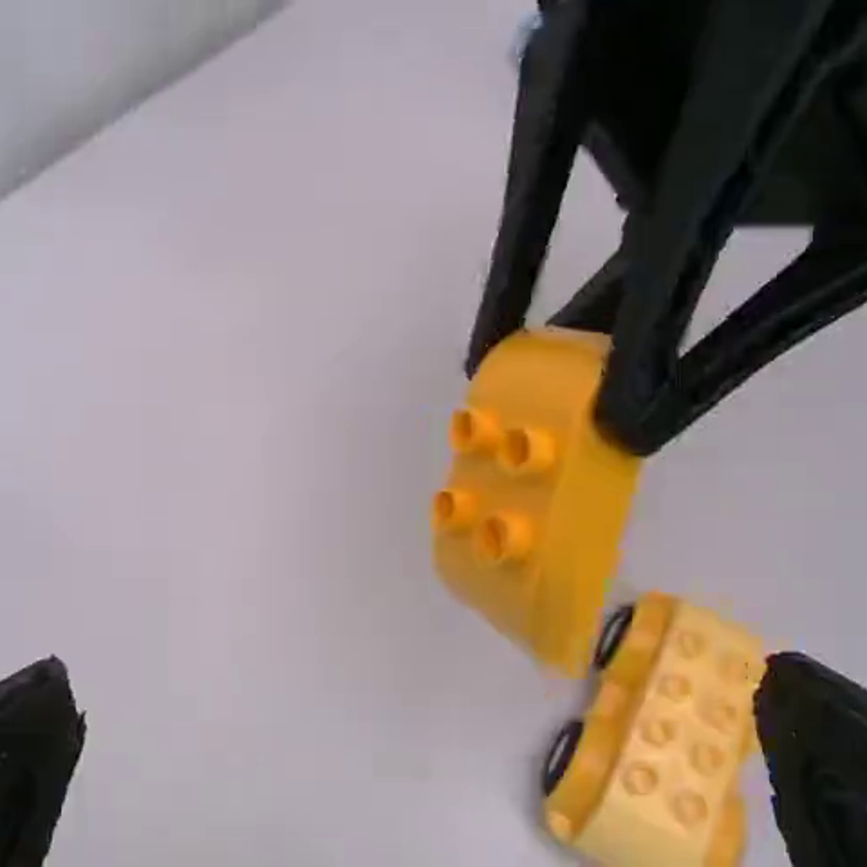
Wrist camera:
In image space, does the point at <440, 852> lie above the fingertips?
no
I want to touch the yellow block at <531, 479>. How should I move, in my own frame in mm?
right 19, up 14, forward 35
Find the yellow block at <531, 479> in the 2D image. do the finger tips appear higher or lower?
lower
